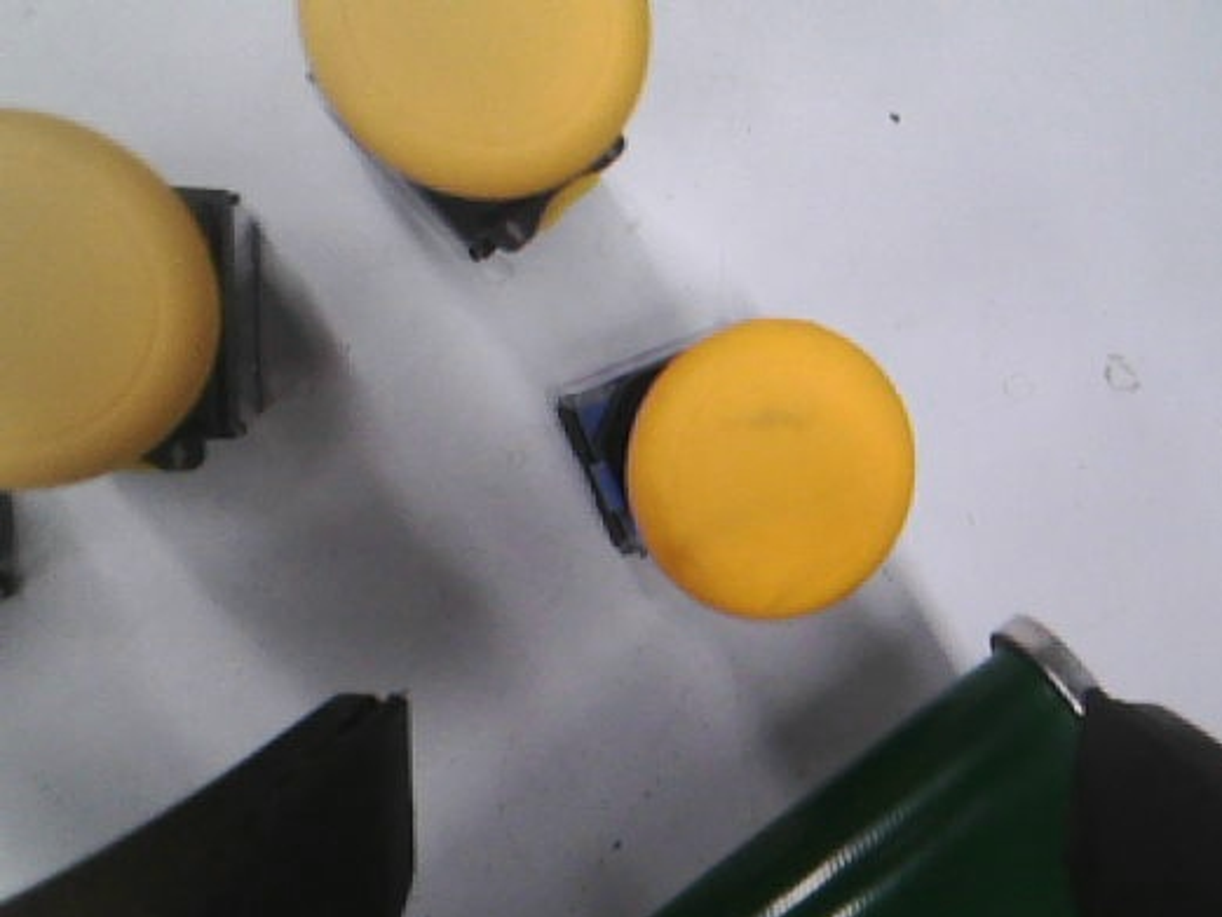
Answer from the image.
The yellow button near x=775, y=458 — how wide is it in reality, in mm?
38 mm
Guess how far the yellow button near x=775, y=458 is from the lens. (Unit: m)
0.147 m
